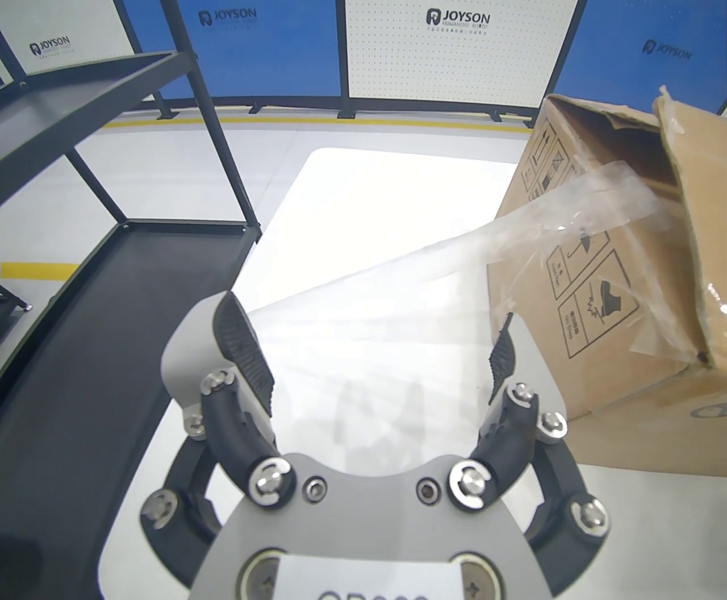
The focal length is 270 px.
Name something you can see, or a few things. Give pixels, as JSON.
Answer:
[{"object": "loose tape", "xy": [568, 199]}]

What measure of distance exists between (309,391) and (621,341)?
207mm

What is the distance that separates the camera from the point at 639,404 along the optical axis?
0.112 m

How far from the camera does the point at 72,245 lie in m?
1.140

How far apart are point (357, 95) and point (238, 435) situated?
7.812 feet

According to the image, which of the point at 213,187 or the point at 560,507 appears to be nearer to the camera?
the point at 560,507

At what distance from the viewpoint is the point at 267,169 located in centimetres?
154.2

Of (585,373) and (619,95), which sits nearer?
(585,373)

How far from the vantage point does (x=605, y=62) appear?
159.4 centimetres

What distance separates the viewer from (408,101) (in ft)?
6.319

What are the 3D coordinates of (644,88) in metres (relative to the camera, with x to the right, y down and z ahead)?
(1.945, -1.506, 1.662)

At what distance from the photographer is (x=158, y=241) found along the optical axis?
62.9cm

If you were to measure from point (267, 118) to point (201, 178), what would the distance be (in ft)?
2.797

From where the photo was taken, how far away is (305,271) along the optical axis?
30.6 centimetres

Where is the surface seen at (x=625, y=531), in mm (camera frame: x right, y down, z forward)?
(181, 165, 168)

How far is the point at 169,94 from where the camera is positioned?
181.1 centimetres

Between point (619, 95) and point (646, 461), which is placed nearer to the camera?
point (646, 461)

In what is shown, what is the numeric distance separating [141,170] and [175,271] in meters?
1.489
